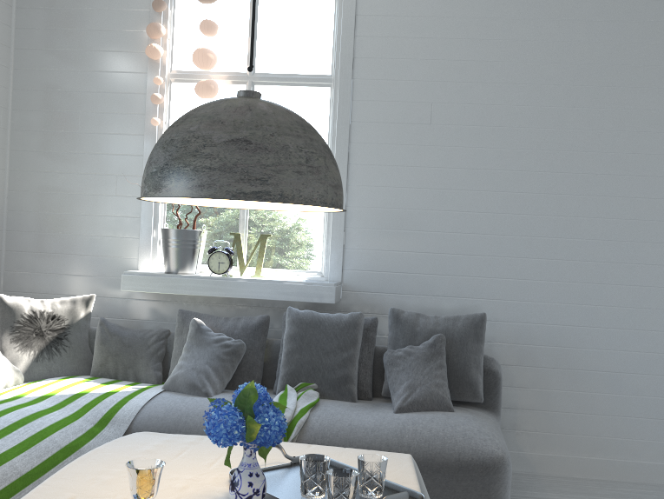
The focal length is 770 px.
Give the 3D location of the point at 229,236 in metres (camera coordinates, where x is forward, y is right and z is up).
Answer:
(5.59, -0.74, 0.09)

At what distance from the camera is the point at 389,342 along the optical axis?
490 centimetres

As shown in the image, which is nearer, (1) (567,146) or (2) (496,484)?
(2) (496,484)

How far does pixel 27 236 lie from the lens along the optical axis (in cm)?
573

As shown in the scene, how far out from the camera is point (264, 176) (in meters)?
1.98

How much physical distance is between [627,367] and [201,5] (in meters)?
3.92

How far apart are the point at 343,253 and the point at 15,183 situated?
97.5 inches

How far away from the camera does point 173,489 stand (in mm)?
2374

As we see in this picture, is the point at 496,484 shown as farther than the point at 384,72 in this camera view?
No

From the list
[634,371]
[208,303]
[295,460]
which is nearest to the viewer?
[295,460]

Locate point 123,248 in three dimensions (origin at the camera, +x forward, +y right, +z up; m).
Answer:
(5.63, -1.50, 0.01)

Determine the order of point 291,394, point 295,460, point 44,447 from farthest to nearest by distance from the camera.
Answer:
point 291,394 → point 44,447 → point 295,460

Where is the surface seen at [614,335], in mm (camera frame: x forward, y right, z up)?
(5137, 1912, -580)

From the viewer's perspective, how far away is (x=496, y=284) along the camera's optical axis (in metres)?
5.25

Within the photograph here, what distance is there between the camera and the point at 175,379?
469cm

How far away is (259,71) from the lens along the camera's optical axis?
5.56m

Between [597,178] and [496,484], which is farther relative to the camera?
[597,178]

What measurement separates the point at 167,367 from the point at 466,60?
2895mm

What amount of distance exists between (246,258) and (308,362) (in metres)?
1.14

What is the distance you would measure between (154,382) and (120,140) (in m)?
1.80

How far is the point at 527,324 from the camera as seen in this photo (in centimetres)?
522

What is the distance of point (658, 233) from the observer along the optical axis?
510 cm

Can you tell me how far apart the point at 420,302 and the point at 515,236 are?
80 cm
